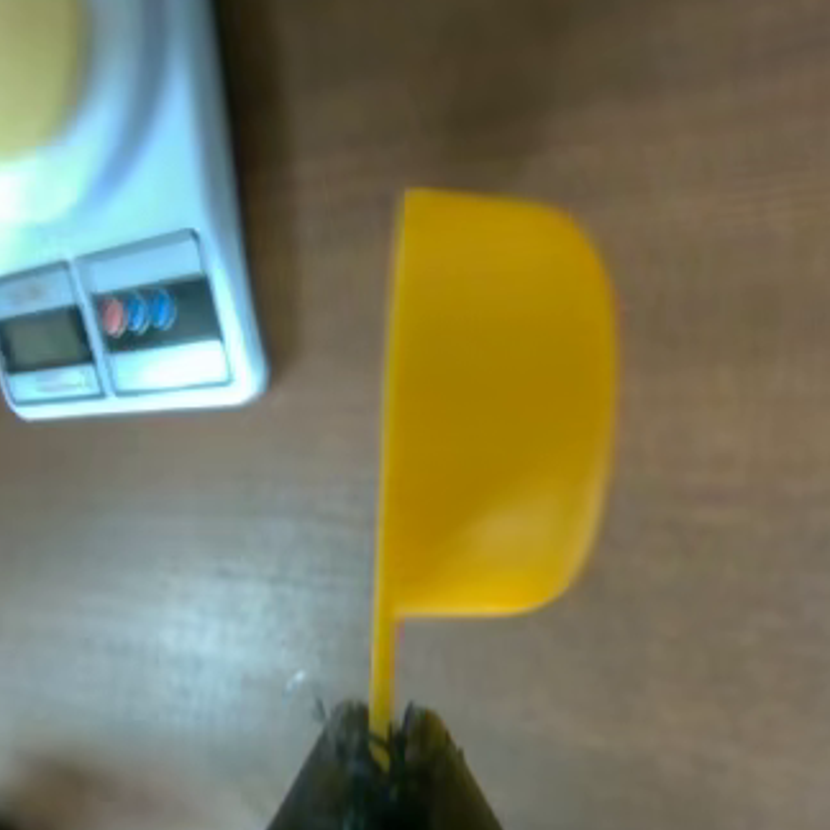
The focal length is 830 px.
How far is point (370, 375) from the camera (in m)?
0.28
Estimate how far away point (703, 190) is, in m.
0.21
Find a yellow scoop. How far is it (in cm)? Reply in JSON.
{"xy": [498, 408], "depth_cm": 9.9}
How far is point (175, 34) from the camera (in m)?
0.27
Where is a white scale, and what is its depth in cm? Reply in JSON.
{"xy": [101, 224], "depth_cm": 30.7}
